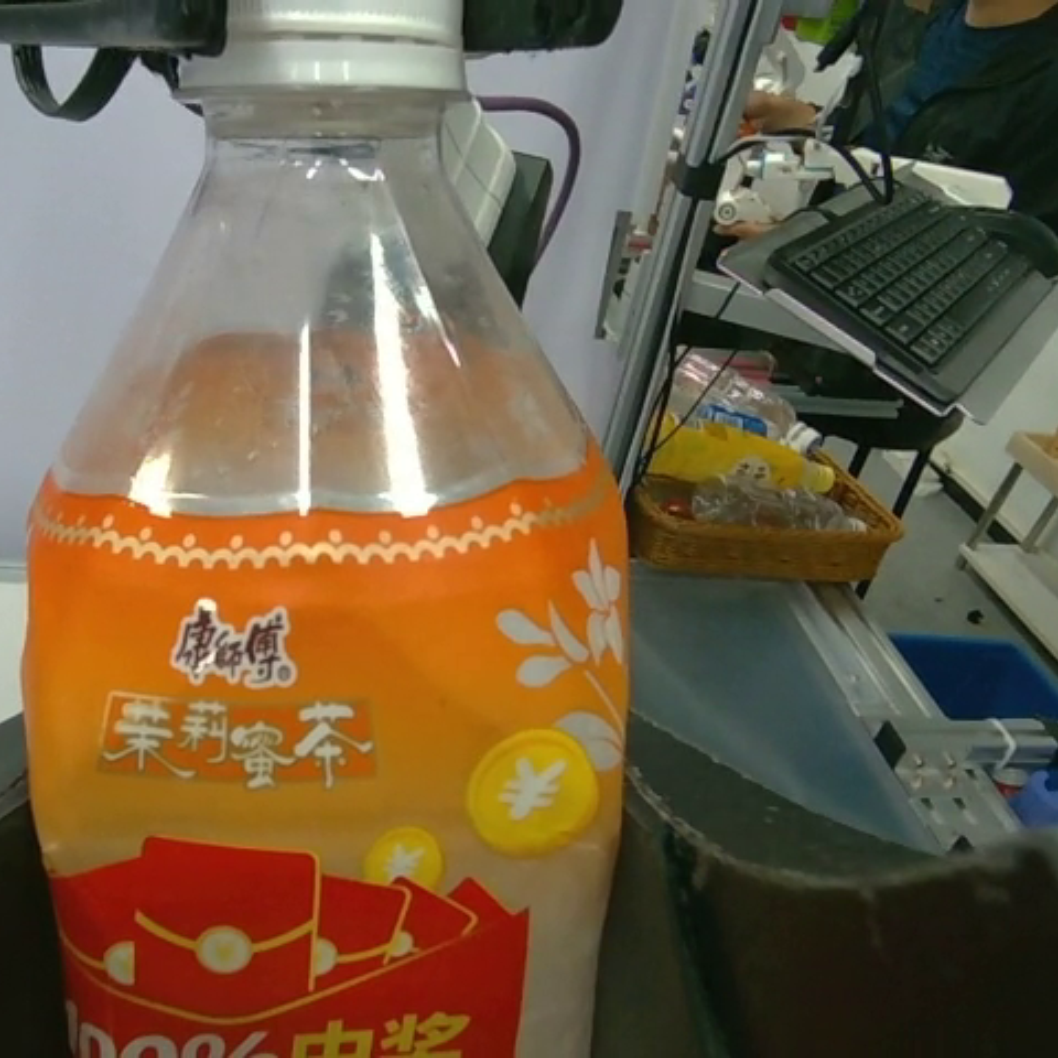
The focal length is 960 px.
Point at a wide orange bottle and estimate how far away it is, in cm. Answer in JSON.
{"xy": [325, 660], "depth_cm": 7.3}
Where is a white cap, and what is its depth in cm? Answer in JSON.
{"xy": [325, 45], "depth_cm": 8.2}
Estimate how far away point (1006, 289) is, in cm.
71.0
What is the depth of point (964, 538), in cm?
258.9
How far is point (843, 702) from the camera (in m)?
0.88
